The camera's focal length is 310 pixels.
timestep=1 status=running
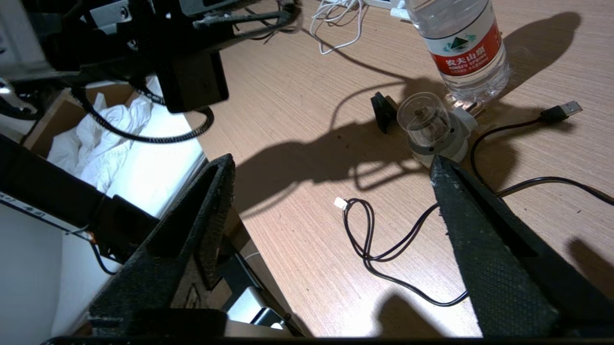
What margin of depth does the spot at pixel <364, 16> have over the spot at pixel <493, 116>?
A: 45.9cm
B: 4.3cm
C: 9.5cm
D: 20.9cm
D
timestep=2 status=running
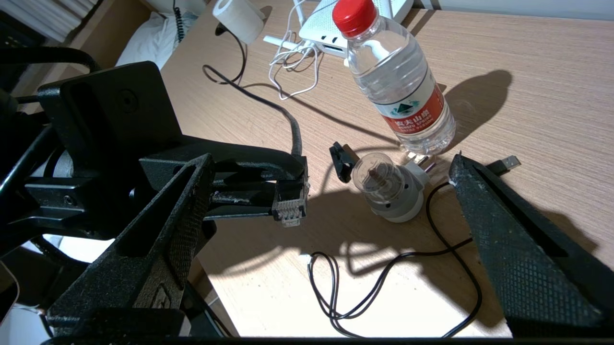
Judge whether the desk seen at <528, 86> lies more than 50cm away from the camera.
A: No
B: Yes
A
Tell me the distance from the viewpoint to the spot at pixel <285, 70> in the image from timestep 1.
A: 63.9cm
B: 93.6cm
A
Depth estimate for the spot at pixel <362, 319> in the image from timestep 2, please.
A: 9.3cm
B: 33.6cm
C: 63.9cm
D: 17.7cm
B
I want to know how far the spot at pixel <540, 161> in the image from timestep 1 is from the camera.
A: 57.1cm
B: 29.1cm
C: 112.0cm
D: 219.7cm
B
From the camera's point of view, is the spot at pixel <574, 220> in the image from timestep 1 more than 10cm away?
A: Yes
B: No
A
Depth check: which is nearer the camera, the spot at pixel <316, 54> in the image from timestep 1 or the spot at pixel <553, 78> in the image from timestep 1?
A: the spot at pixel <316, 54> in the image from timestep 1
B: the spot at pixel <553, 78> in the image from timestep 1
B
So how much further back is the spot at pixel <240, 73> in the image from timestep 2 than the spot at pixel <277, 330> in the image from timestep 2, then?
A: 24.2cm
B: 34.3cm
B
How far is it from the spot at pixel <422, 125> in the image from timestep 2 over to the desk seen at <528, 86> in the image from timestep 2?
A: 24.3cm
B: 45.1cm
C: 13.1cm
C
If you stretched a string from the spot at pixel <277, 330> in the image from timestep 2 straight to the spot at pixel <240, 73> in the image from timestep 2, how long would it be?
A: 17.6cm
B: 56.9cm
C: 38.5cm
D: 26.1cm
B
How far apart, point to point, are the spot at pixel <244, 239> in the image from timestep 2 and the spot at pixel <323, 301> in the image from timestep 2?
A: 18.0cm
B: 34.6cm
A
